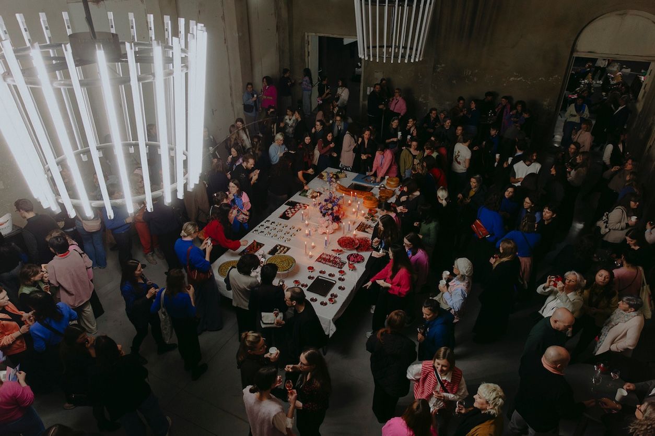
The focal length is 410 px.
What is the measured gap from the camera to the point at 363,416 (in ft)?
15.7

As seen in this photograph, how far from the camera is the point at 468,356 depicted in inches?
221

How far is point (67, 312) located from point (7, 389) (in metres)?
1.04

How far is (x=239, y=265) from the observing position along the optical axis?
4801 millimetres

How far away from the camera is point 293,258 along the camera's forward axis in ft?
18.9

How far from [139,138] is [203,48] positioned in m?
0.56

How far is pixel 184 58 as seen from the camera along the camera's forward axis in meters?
2.27

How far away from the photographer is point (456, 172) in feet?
28.2

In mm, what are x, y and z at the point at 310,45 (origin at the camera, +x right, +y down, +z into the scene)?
(-548, -5405, 12852)

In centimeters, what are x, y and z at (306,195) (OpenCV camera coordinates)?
(-39, -42, 764)

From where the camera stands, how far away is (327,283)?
18.1 feet

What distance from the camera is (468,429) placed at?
11.3ft

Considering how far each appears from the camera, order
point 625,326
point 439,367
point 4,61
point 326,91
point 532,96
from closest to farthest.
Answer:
1. point 4,61
2. point 439,367
3. point 625,326
4. point 532,96
5. point 326,91

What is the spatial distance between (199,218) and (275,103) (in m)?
5.80

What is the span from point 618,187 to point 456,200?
2.95 m

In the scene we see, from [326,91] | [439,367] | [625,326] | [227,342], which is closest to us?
[439,367]

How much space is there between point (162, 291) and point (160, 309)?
47 centimetres

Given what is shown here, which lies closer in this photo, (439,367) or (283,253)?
(439,367)

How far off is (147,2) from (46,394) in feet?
27.5

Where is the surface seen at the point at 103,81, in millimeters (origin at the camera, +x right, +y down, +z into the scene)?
(-759, -462, 1390)

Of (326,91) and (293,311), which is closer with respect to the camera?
(293,311)

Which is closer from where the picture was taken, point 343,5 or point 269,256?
point 269,256

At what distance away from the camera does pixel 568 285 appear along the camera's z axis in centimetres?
470
